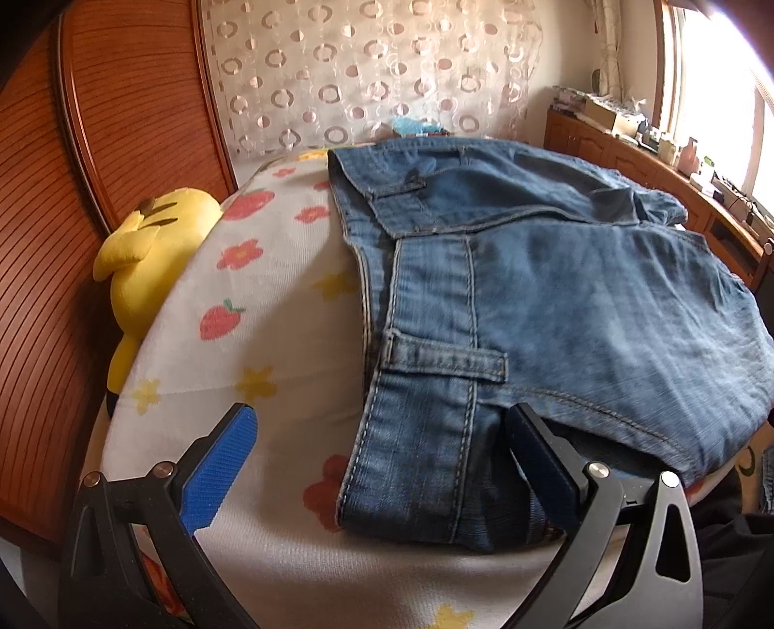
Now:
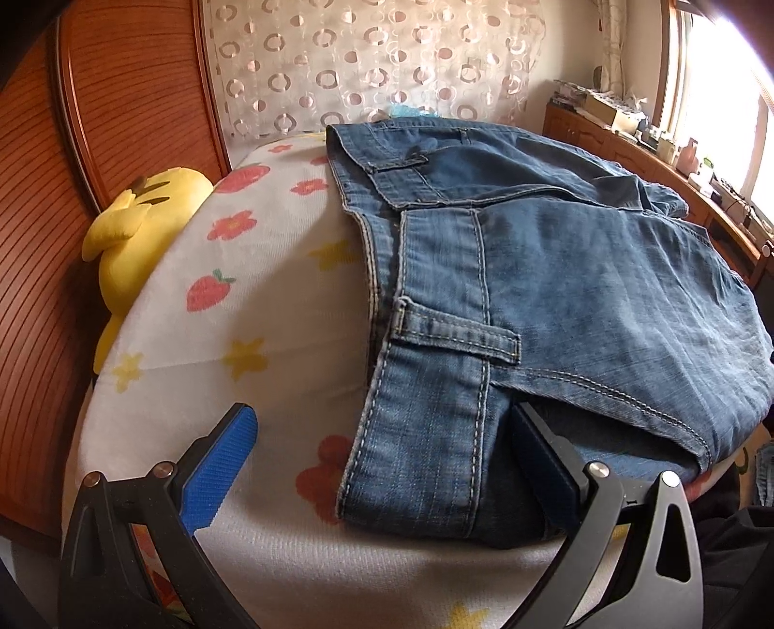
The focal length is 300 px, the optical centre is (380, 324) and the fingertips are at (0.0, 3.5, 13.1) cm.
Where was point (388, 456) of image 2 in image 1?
[380, 471]
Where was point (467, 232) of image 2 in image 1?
[457, 259]
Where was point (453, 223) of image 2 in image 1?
[444, 251]
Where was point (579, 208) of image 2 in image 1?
[571, 228]
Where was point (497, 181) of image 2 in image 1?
[493, 202]
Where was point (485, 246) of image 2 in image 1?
[475, 272]
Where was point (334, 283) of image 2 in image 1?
[336, 313]
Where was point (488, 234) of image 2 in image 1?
[478, 261]
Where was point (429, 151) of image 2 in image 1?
[427, 174]
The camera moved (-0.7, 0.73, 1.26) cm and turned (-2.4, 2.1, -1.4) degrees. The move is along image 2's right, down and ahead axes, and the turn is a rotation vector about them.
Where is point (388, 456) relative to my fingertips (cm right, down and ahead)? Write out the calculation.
Match in image 1: (380, 471)
Lens distortion: small
Without the rotation = (380, 471) rotated by (2.4, -2.1, 1.4) degrees = (366, 456)
Shift in x = 366 - 388 = -22 px
Pixels from centre = 366 - 380 = -14 px
Depth = (focal length * move right - pixels from centre * move ahead) / shift = (300 * (-0.7) - (-14) * 1.26) / (-22) = (-210 - (-17.64)) / (-22) = -192.36 / (-22) = 8.7 cm
Right of the camera ≈ 0.3 cm
Down from the camera ≈ 4.1 cm
From the fingertips = (right, down, depth) - fingertips = (0.3, 4.1, 8.7) - (0.0, 3.5, 13.1) = (0.3, 0.6, -4.4) cm
Would the fingertips close on that exact spot? maybe
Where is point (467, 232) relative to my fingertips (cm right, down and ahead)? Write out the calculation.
Match in image 1: (457, 259)
Lens distortion: too large to triangulate
Depth ≈ 14.1 cm
Right of the camera ≈ 4.4 cm
Down from the camera ≈ -4.7 cm
From the fingertips = (right, down, depth) - fingertips = (4.4, -4.7, 14.1) - (0.0, 3.5, 13.1) = (4.4, -8.2, 1.0) cm
Would the fingertips close on that exact spot? no
